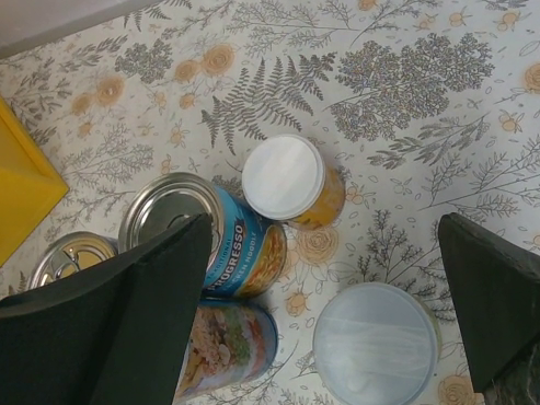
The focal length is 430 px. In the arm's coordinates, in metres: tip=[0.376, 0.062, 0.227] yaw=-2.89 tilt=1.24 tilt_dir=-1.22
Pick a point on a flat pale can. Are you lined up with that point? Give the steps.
Flat pale can: pixel (374, 345)
Going straight down, the gripper lands at: (409, 281)
Error right in the picture ≈ -0.013 m
Error up in the picture ≈ -0.045 m
Picture right, in the arm's axes = (cos(yaw), sin(yaw)) = (cos(-2.89), sin(-2.89)) = (-0.969, -0.249)
Picture up, in the arm's axes = (-sin(yaw), cos(yaw)) = (0.249, -0.969)
Move = error right × picture right + error up × picture up = -0.013 × (-0.969, -0.249) + (-0.045) × (0.249, -0.969) = (0.001, 0.047) m
Target = tip + move = (0.376, 0.062) + (0.001, 0.047) = (0.377, 0.109) m
Distance to move = √(0.001² + 0.047²) = 0.047 m
Lined up (within 0.02 m)? 0.047 ≥ 0.02, so no
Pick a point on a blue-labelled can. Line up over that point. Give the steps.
Blue-labelled can: pixel (231, 252)
Going straight down, the gripper lands at: (409, 281)
Error right in the picture ≈ -0.108 m
Error up in the picture ≈ 0.013 m
Picture right, in the arm's axes = (cos(yaw), sin(yaw)) = (cos(-2.89), sin(-2.89)) = (-0.969, -0.249)
Picture up, in the arm's axes = (-sin(yaw), cos(yaw)) = (0.249, -0.969)
Move = error right × picture right + error up × picture up = -0.108 × (-0.969, -0.249) + 0.013 × (0.249, -0.969) = (0.108, 0.014) m
Target = tip + move = (0.376, 0.062) + (0.108, 0.014) = (0.484, 0.076) m
Distance to move = √(0.108² + 0.014²) = 0.109 m
Lined up before moving (within 0.02 m)? 0.109 ≥ 0.02, so no
